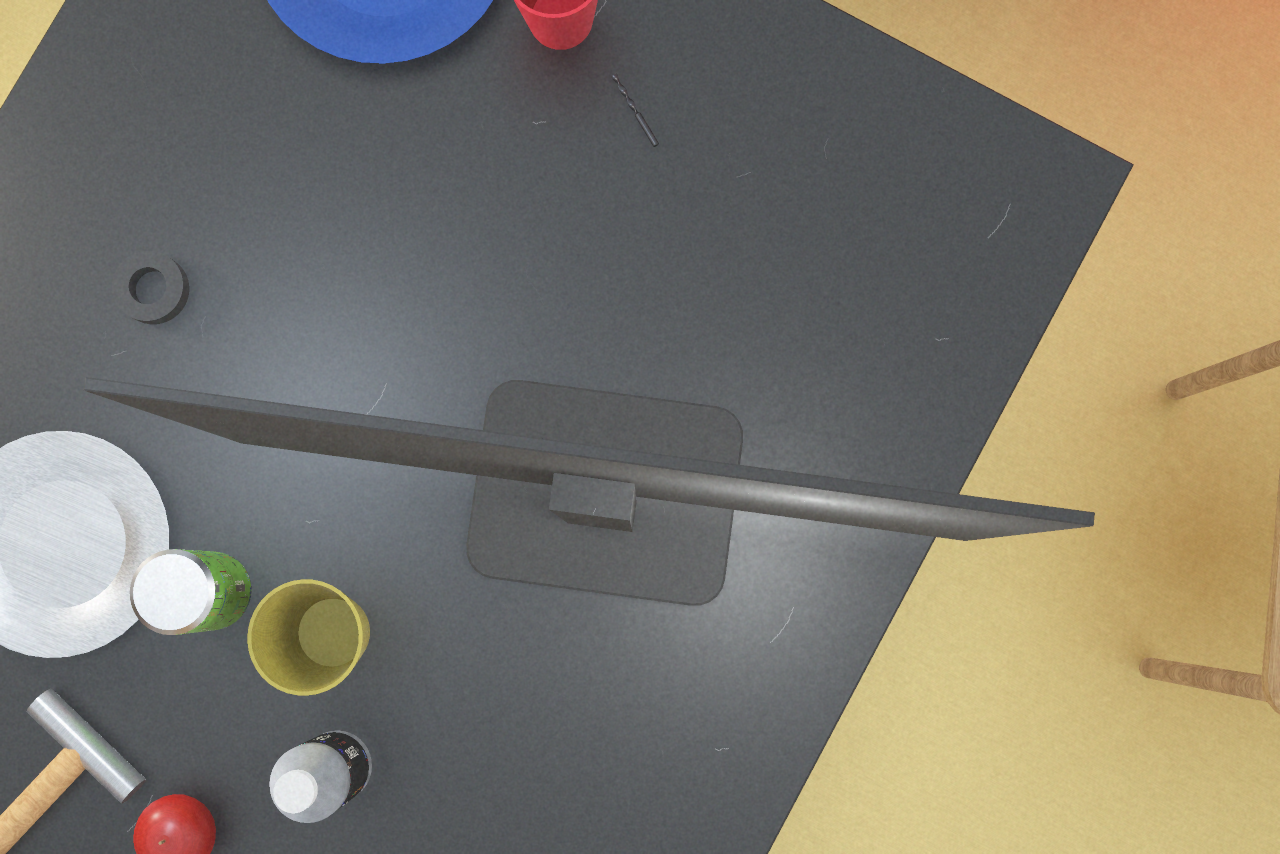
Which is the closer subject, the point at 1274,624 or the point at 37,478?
the point at 37,478

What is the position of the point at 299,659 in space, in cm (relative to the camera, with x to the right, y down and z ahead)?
(-28.1, 19.2, 130.7)

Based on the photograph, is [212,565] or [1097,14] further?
[1097,14]

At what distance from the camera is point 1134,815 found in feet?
6.92

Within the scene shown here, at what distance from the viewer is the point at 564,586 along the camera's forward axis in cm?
132.8

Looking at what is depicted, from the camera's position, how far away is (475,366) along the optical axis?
135.5 centimetres

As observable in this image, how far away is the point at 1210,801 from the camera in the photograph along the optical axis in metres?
2.11

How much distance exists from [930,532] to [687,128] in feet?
1.38

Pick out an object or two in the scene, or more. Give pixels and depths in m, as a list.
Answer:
- cup (307, 637): 1.330 m
- bottle (320, 776): 1.186 m

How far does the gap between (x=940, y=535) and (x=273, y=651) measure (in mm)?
536

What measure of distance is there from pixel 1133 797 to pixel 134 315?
145.8 cm

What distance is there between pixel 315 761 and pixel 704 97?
64.5 cm

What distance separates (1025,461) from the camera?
2.16 metres

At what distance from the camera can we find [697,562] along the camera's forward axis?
132.9 centimetres

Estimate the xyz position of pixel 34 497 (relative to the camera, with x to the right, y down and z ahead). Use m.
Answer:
(-0.514, 0.060, 1.341)

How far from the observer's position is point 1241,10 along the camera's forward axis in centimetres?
221.5

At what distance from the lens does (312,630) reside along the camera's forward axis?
4.364 feet

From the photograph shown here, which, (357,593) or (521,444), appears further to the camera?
(357,593)
